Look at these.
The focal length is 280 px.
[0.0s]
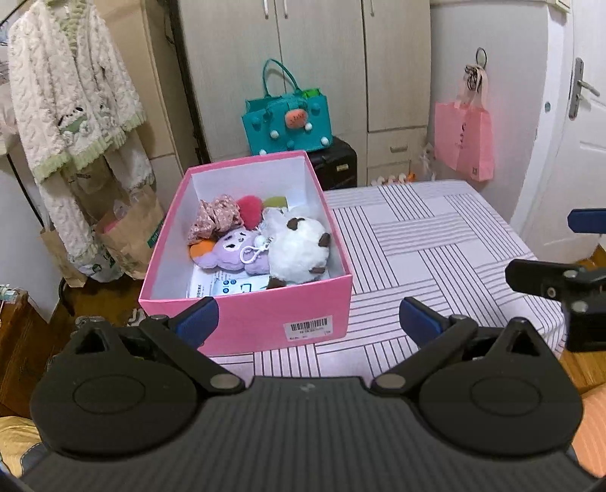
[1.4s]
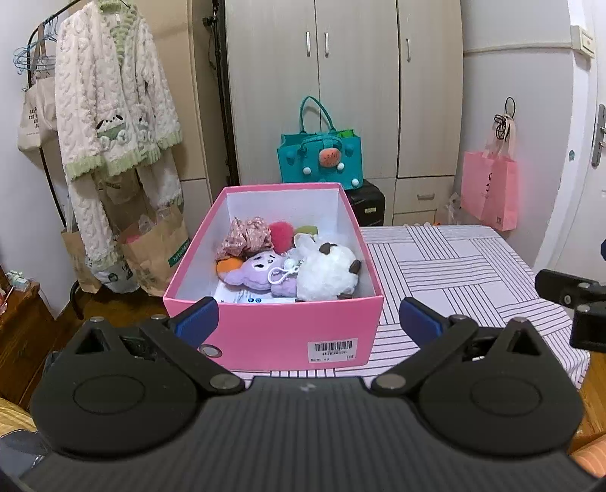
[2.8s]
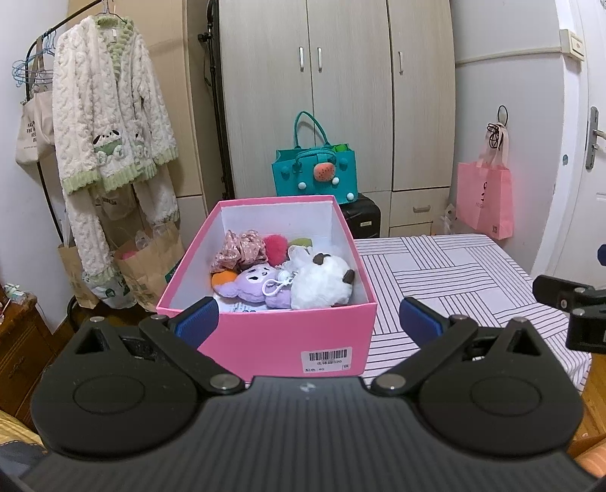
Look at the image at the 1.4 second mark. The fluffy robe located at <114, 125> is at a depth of 712 millimetres.
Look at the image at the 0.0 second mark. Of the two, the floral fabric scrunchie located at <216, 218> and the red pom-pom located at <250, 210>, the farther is the red pom-pom.
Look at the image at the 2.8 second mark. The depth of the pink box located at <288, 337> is 244 millimetres.
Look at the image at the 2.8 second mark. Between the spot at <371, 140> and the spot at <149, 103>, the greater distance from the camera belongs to the spot at <371, 140>.
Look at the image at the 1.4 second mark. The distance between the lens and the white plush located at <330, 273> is 327 millimetres.
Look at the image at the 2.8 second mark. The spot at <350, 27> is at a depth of 929 millimetres.
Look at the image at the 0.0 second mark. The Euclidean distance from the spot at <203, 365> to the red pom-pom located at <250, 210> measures 406 millimetres.
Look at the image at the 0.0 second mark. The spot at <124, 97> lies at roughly 820 millimetres from the camera.
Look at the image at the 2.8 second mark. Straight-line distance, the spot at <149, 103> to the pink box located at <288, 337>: 1081 millimetres.
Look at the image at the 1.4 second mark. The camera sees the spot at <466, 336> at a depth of 75 millimetres.
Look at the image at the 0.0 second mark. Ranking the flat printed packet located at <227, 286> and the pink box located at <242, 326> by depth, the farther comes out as the flat printed packet.
